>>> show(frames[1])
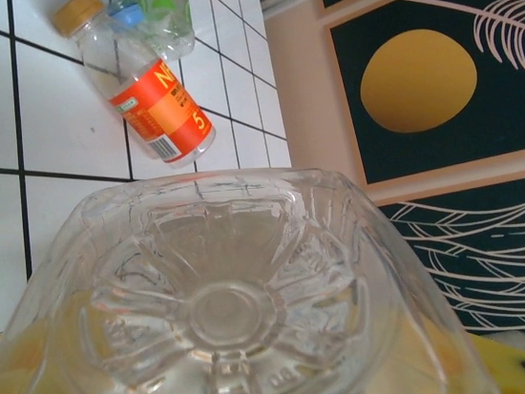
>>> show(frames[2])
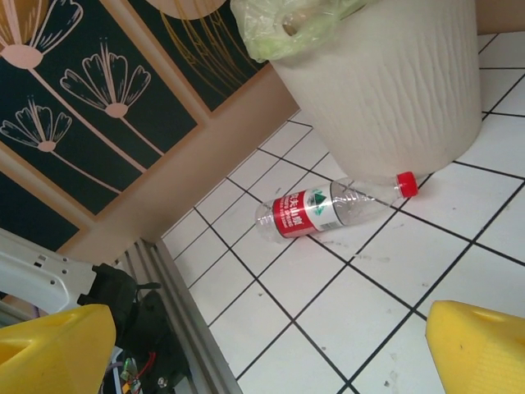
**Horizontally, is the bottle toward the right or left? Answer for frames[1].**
Left

